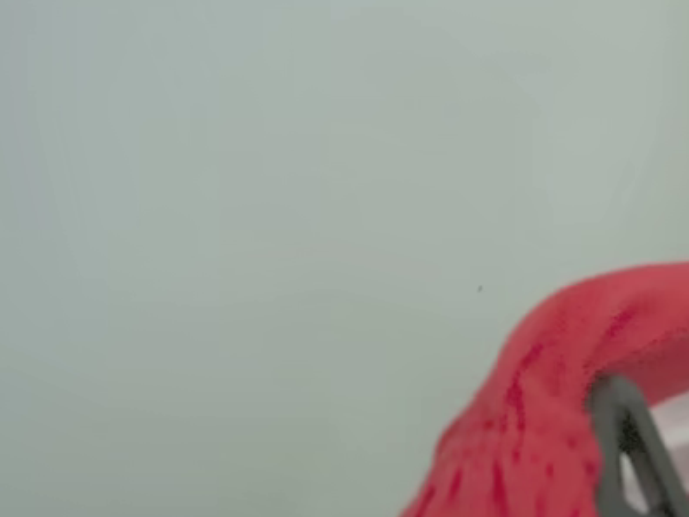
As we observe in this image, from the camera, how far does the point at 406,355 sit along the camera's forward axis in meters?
0.674

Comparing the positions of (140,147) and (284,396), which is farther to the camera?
(284,396)

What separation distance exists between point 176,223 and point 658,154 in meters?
0.527

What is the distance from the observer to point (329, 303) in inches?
23.83

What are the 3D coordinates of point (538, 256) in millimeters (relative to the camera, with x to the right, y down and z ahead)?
(171, -2, 752)

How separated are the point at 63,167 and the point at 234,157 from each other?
3.73 inches

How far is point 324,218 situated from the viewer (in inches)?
22.81

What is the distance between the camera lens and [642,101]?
78.5 cm

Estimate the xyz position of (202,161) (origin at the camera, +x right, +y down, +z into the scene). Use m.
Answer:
(-0.077, -0.054, 0.512)

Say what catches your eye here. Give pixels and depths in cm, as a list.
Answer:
- pale wall (138, 21): 46.3 cm

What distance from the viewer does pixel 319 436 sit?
636 millimetres

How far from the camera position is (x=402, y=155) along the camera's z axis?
24.00 inches

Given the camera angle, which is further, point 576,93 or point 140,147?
point 576,93

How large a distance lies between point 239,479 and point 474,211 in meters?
0.262

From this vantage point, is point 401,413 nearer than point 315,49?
No

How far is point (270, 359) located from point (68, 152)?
0.190 m

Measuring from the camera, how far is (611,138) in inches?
30.39

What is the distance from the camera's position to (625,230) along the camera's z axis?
837 millimetres
